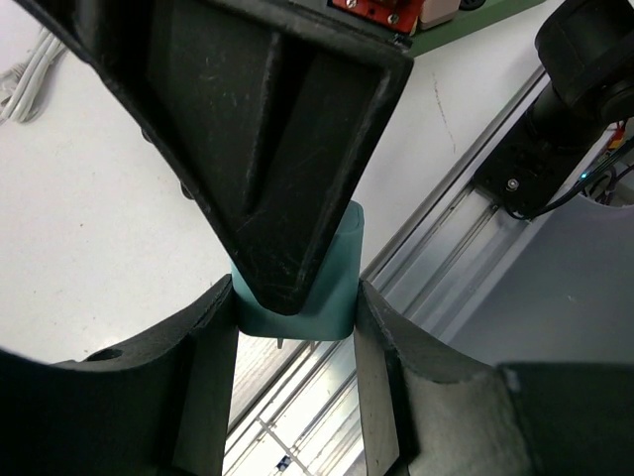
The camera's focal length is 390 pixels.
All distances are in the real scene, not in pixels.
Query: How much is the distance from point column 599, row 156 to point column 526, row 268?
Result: 14.3 cm
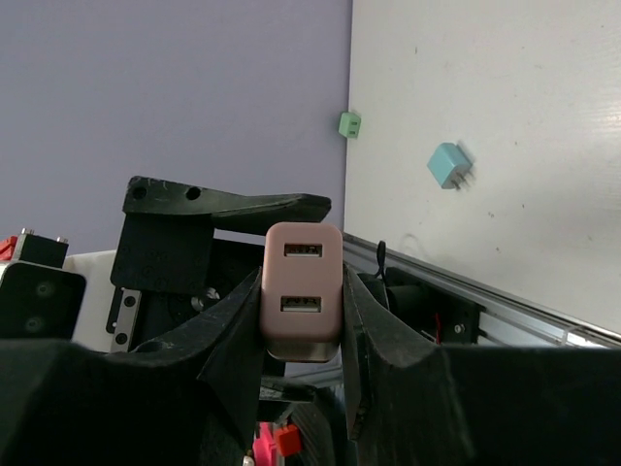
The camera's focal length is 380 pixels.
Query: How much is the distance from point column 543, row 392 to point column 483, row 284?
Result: 46.5 cm
